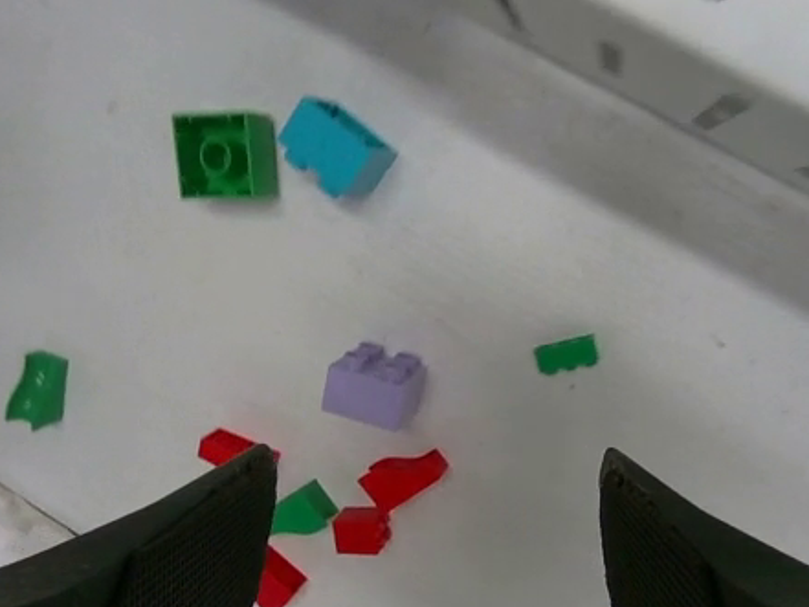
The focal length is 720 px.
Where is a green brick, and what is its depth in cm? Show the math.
Location: (226, 153)
Opposite edges: (225, 112), (225, 197)
Span in pixels = 197 − 112 = 85 px
Actual span ≈ 3.1 cm
Distance = focal length × actual span ÷ span in pixels = 720 × 3.1 ÷ 85 = 26.3 cm
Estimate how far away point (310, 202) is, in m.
0.292
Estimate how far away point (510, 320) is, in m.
0.289
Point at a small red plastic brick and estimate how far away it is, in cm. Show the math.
Location: (397, 479)
Opposite edges: (370, 496), (437, 451)
Span in pixels = √((437 − 370)² + (496 − 451)²) = 81 px
Actual span ≈ 3.4 cm
Distance = focal length × actual span ÷ span in pixels = 720 × 3.4 ÷ 81 = 30.2 cm
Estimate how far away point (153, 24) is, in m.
0.285
